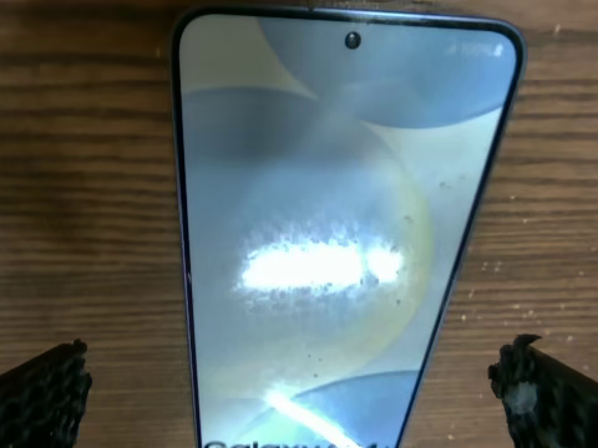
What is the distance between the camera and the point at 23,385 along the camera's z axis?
0.072 metres

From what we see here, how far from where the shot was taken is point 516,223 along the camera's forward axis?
0.387 ft

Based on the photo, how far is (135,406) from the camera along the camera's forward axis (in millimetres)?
144

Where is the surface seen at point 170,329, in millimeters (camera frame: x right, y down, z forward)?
(-41, 34, 128)

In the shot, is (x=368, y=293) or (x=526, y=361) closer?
(x=526, y=361)

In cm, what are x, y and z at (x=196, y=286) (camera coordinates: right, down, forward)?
(-3.0, 1.8, 11.6)

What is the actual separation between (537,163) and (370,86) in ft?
0.172

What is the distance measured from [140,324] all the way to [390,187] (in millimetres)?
87

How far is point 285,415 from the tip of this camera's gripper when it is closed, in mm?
61

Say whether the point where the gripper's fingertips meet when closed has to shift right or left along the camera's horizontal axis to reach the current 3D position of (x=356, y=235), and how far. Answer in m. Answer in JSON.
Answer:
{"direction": "right", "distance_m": 0.021}

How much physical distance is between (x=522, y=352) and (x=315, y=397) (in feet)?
0.250

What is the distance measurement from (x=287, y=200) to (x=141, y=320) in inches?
2.46

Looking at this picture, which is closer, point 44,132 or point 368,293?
point 44,132

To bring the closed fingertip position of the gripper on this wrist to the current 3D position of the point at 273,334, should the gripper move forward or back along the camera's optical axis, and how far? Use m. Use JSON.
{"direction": "forward", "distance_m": 0.031}

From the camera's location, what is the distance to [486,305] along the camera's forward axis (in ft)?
0.435

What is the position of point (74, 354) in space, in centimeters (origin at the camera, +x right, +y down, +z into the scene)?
(-5.0, 2.9, 8.7)

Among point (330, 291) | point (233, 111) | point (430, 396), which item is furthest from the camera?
point (430, 396)

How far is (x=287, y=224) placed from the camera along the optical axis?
0.353 ft

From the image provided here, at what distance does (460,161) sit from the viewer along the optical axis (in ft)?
0.334

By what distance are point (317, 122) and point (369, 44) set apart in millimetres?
20

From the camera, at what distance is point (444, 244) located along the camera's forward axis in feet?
0.376

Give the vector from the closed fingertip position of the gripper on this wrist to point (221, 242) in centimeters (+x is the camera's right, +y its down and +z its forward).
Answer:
(-1.6, -2.9, 1.4)

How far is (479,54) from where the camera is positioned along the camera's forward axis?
9.0 centimetres

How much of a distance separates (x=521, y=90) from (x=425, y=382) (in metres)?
0.102

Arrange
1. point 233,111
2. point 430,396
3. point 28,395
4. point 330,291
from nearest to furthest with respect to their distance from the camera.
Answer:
point 28,395
point 233,111
point 330,291
point 430,396

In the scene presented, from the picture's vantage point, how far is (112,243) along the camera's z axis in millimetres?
111
